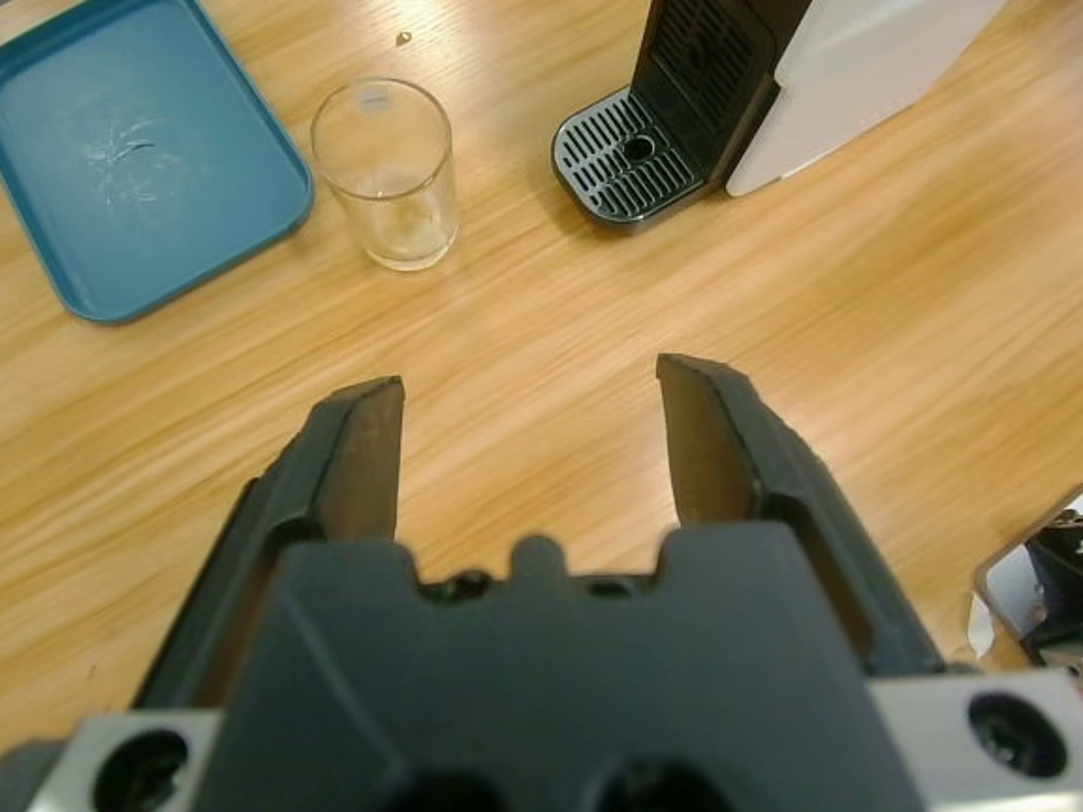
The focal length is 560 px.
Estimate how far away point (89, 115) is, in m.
0.38
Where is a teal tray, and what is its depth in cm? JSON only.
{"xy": [134, 145], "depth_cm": 37.0}
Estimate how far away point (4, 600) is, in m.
0.31
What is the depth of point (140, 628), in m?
0.31
